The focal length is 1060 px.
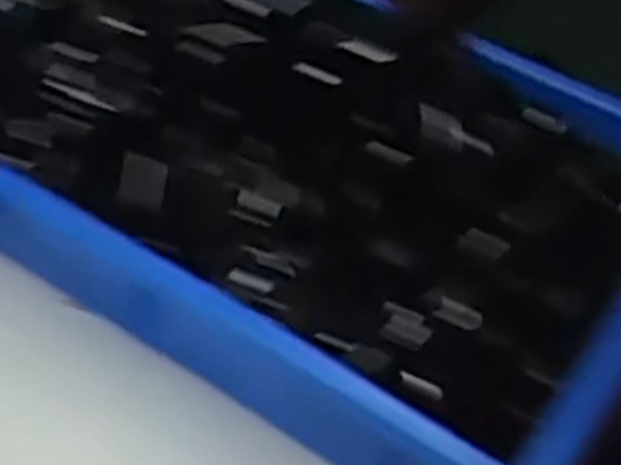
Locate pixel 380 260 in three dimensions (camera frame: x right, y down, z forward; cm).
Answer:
(3.3, 1.4, 52.3)

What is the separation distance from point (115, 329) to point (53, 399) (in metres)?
0.051

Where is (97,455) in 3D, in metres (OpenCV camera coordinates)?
(-0.114, 0.119, 0.556)

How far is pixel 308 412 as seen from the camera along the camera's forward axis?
517mm

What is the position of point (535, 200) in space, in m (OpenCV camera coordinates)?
(0.111, -0.016, 0.541)

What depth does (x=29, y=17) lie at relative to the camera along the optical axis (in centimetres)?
63.4

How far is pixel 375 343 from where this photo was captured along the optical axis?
0.500m

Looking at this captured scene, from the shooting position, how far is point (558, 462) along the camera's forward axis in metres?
0.472

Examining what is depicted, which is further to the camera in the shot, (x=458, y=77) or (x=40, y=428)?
(x=458, y=77)

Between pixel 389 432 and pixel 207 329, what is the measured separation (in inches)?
4.32

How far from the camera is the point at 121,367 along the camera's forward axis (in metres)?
0.572

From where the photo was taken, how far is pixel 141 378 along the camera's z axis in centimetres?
56.6

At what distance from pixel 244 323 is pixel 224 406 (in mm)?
57

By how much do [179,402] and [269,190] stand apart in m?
0.127

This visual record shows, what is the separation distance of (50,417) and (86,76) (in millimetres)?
192

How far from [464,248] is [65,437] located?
23.4 cm

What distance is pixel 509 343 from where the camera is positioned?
0.522 meters

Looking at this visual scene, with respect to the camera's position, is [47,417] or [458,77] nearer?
[47,417]

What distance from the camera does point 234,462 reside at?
0.533m

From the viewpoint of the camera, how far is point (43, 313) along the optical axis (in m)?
0.587

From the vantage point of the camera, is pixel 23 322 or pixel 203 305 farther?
pixel 23 322
